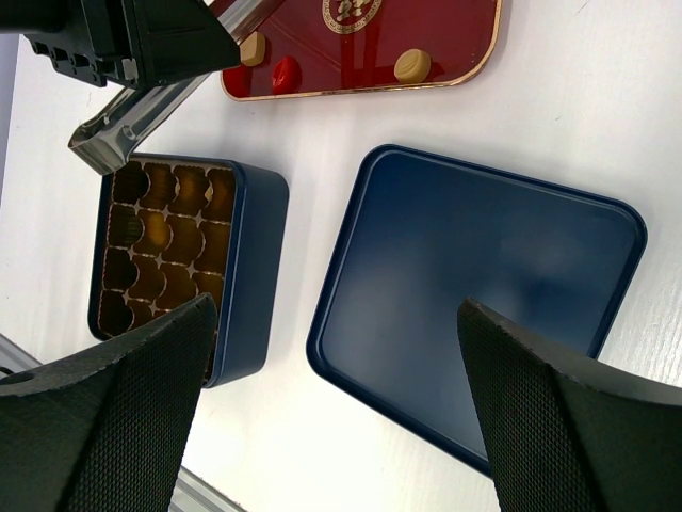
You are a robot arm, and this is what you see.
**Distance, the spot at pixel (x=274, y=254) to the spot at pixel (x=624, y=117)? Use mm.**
Around 261 millimetres.

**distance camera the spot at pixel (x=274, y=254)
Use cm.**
Around 35.4 centimetres.

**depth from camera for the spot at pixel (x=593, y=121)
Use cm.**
Around 24.5 centimetres.

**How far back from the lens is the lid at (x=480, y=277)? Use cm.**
Around 27.6 centimetres.

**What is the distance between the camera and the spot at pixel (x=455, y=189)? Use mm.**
Around 285 millimetres.

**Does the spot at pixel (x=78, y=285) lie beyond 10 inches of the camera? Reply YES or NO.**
YES.

